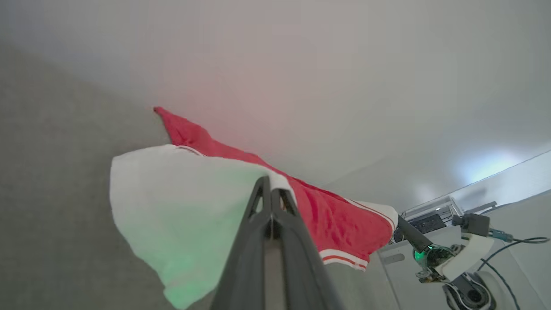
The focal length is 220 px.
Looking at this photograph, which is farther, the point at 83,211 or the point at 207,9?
the point at 207,9

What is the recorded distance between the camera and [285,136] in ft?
1.530

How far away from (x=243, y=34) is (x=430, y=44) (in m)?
0.314

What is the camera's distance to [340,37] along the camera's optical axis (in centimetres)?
31.9

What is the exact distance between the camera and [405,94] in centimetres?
44.2

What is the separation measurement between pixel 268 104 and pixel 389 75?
0.225 metres

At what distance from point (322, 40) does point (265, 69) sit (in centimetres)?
9.3

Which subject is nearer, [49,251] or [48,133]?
[49,251]

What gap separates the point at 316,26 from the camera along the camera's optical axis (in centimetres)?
30.0

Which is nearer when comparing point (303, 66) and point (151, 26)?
point (151, 26)

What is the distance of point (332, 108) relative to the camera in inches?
16.84

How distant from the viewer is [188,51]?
11.51 inches

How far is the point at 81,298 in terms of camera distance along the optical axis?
13.5cm

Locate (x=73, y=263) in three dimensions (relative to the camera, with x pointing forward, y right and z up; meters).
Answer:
(0.141, -0.136, -0.073)

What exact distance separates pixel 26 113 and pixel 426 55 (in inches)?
20.98

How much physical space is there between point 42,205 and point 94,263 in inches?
2.13

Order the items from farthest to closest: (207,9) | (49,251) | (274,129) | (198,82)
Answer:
1. (274,129)
2. (198,82)
3. (207,9)
4. (49,251)

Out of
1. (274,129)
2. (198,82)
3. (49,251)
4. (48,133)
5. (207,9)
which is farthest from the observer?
(274,129)

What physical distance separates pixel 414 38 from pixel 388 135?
23.9 centimetres

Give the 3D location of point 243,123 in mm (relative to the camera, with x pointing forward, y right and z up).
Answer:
(414, -60, 59)

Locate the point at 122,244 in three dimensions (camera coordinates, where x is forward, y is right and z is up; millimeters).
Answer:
(168, -120, -70)

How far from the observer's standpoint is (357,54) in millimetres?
347

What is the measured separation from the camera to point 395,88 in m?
0.424
